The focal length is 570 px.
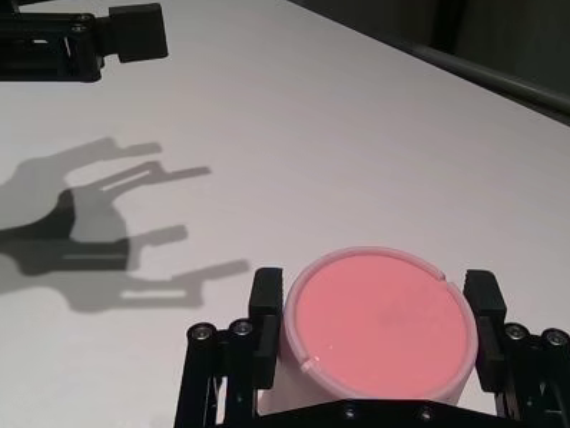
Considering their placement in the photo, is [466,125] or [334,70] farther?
[334,70]

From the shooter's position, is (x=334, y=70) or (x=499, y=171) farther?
(x=334, y=70)

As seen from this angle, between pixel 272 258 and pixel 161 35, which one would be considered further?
pixel 272 258

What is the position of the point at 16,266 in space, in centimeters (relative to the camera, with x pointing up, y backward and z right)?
(-2.6, -29.0, -13.2)

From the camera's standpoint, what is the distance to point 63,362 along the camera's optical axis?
24.9 cm

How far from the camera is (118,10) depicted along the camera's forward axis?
20.8cm

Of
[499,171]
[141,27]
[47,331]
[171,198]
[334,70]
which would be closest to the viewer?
[141,27]

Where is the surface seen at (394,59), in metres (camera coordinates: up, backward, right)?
(0.128, -0.463, 0.091)

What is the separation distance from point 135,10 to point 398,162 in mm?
200

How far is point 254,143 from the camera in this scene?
37.0 cm

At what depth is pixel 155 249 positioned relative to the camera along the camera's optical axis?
0.980 feet

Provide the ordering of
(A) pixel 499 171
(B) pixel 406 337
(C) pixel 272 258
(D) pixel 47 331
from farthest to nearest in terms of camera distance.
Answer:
(A) pixel 499 171
(C) pixel 272 258
(D) pixel 47 331
(B) pixel 406 337

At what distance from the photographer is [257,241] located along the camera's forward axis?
0.304m

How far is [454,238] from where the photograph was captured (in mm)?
307

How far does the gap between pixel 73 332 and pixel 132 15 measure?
14.1 cm

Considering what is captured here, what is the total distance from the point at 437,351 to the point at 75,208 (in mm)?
239

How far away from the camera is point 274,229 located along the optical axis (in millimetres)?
310

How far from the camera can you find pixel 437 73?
446mm

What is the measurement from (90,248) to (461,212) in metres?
0.205

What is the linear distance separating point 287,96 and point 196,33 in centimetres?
12.7

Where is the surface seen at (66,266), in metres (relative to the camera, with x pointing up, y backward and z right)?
(-0.026, -0.290, -0.108)

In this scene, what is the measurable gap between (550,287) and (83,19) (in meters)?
0.245

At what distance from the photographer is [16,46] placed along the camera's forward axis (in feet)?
0.642
